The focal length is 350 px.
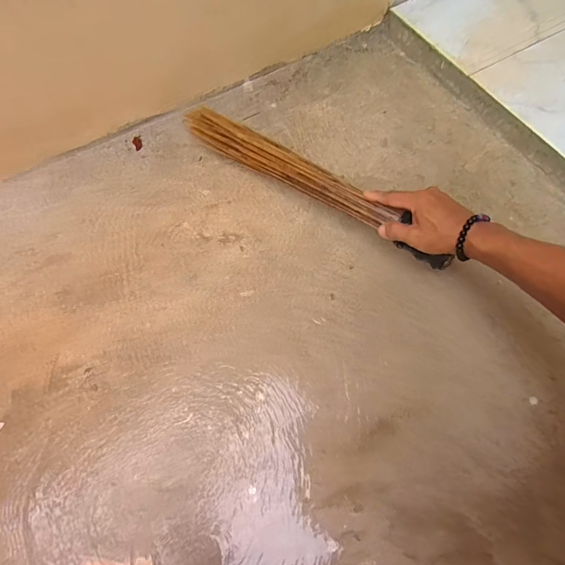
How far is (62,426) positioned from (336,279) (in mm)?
425

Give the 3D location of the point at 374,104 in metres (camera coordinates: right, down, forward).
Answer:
(0.173, -0.336, 0.665)

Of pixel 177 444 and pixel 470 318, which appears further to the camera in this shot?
pixel 470 318

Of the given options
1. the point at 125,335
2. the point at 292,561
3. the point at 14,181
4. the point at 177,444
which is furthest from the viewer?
the point at 14,181

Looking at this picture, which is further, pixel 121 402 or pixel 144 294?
pixel 144 294

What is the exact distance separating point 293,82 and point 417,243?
45.2 centimetres

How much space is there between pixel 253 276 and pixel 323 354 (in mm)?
158

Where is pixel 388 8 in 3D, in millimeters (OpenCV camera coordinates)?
(211, -545, 702)

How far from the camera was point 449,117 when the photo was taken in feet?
2.126

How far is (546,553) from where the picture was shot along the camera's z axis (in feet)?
1.299

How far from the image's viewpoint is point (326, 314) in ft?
1.695

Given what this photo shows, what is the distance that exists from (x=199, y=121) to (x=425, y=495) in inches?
24.76

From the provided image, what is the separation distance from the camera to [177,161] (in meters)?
0.628

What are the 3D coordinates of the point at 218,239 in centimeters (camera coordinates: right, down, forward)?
(-10.3, -7.0, 56.9)

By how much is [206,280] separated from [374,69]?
54.5 cm

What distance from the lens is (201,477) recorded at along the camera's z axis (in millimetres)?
439

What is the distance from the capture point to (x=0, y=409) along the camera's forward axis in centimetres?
47.2

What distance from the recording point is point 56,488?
437 mm

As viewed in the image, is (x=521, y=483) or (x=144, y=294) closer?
(x=521, y=483)

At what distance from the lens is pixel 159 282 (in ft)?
1.771

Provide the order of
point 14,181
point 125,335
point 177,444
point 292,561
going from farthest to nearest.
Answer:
point 14,181 > point 125,335 > point 177,444 > point 292,561

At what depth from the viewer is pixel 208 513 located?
423mm

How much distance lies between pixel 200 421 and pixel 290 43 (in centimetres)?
72.9
